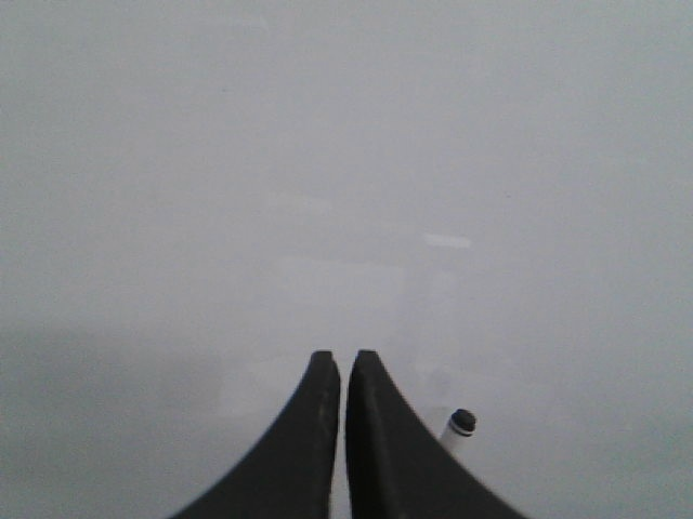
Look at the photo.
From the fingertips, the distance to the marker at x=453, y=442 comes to 22.3 cm.
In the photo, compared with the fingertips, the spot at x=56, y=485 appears lower.
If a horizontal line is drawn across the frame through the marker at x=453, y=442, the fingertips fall above it.
